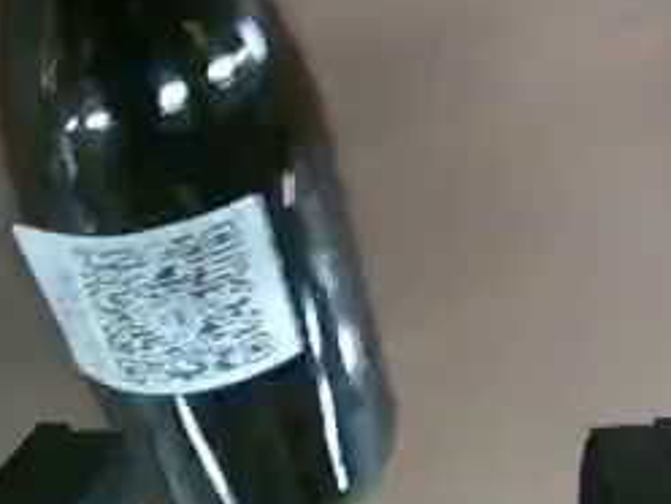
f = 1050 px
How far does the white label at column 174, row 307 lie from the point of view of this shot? approx. 26.0 cm
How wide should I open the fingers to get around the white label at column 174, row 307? approx. 5.9 cm
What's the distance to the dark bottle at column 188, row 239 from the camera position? approx. 25.4 cm
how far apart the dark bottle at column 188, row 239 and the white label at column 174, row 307 approx. 1.9 cm
